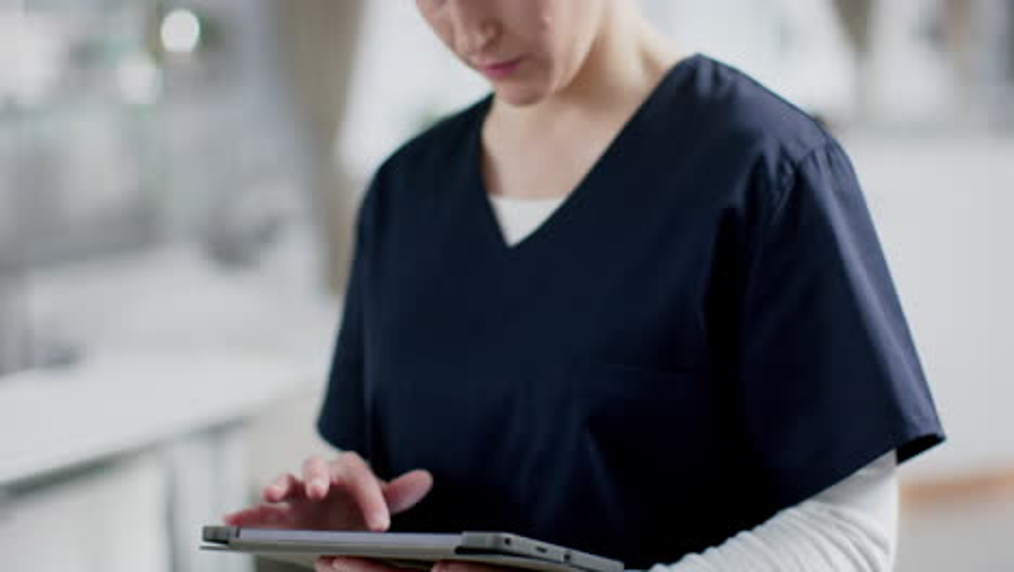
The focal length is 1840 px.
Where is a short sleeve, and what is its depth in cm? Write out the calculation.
Pixel: (824, 339)
Opposite edges: (815, 152), (837, 482)
Apparent size = sqrt((837 - 815)^2 + (482 - 152)^2) = 331 px
Actual size ≈ 25.0 cm
Depth = focal length * actual size / apparent size = 1840 * 25.0 / 331 = 139.0 cm
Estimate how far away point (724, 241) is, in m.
1.421
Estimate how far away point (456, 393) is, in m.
1.544
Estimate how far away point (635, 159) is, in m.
1.513
